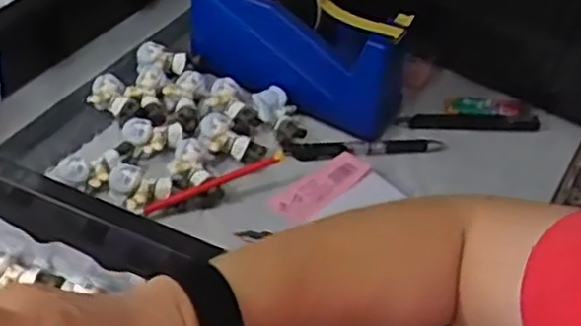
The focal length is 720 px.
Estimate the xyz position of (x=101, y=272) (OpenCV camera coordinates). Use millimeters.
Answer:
(-125, 72, 473)

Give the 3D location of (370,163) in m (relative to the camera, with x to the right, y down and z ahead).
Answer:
(0.066, 0.000, 0.594)

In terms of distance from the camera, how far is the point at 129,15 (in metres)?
0.718

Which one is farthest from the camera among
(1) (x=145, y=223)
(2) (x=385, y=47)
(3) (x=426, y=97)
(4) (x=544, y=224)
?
(3) (x=426, y=97)

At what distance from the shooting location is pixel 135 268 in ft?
1.533

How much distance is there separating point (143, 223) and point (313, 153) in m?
0.198

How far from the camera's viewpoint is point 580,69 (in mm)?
620

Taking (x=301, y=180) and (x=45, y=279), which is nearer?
(x=45, y=279)

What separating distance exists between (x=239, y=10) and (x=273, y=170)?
136 millimetres

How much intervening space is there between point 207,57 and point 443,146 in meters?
0.223

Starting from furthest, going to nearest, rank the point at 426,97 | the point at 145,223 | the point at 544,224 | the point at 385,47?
1. the point at 426,97
2. the point at 385,47
3. the point at 145,223
4. the point at 544,224

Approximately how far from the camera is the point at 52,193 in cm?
46.2

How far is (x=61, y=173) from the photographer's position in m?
0.562

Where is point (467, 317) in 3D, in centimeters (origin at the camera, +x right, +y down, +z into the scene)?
(9.8, 8.6, 40.2)

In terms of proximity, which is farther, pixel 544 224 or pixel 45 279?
pixel 45 279

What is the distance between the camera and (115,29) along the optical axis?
70.7cm

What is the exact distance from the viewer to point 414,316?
0.381 m

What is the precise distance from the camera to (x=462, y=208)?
1.307 feet

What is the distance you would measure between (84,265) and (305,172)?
202 millimetres

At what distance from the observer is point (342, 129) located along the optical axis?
61.8 cm

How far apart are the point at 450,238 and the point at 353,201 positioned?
0.608 feet

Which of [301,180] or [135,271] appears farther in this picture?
[301,180]

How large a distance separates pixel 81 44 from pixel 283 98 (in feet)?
0.724
